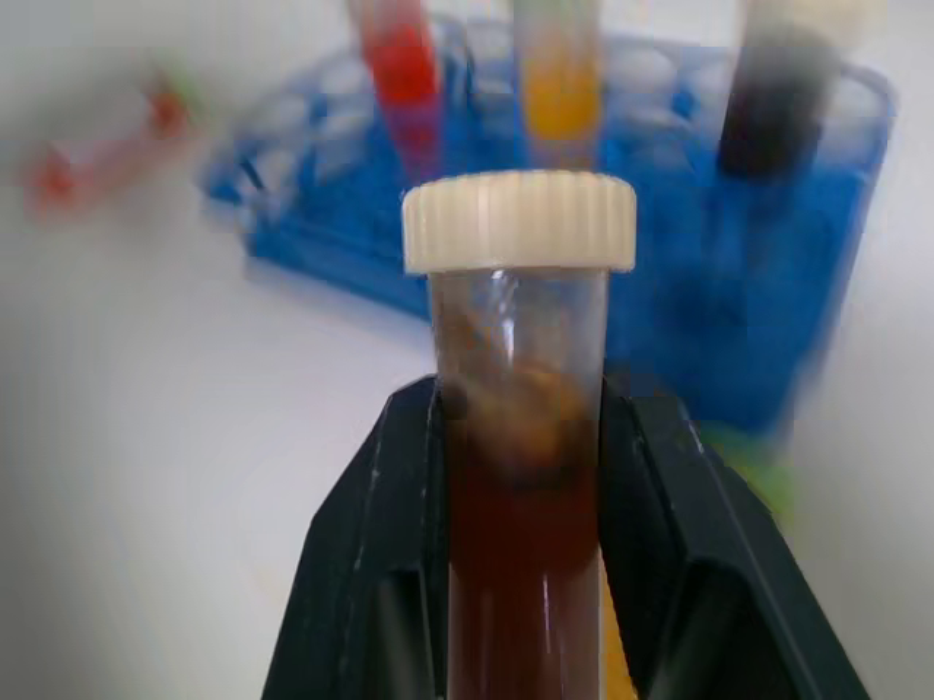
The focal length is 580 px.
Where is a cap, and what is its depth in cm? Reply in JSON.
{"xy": [530, 218], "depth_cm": 7.2}
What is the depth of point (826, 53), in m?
0.140
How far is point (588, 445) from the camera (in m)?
0.081
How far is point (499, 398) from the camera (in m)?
0.078
